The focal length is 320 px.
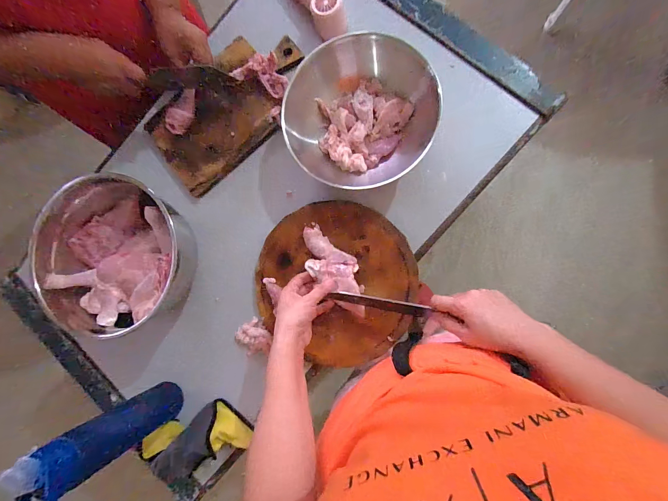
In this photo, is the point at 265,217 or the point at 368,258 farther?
the point at 265,217

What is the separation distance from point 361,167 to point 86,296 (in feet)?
1.692

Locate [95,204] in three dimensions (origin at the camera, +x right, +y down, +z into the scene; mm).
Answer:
(-419, -81, 555)

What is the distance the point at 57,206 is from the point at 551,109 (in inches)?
32.50

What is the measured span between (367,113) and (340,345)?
399 millimetres

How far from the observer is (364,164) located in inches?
21.74

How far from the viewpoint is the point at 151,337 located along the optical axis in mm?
597

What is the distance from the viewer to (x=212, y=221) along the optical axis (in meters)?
0.627

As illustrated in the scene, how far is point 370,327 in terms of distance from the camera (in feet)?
1.743

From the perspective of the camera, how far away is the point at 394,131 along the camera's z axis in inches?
21.45

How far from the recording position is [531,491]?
0.572ft

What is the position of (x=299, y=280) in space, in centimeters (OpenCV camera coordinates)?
(-5.8, 5.0, 52.3)

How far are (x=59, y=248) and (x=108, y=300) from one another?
124 millimetres

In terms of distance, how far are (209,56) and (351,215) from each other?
0.385 meters

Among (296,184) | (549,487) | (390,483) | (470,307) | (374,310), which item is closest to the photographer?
(549,487)

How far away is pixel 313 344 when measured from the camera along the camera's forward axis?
0.556m

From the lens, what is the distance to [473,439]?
215 mm

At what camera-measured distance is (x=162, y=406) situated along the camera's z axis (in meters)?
0.573

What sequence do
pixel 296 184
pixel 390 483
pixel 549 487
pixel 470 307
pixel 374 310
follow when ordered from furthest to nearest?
pixel 296 184 > pixel 374 310 > pixel 470 307 > pixel 390 483 > pixel 549 487

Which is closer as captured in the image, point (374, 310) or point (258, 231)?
point (374, 310)

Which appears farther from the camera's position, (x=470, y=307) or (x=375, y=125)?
(x=375, y=125)

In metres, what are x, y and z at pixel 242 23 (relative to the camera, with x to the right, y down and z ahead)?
(-0.179, -0.444, 0.618)

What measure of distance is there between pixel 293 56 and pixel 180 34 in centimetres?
19.5
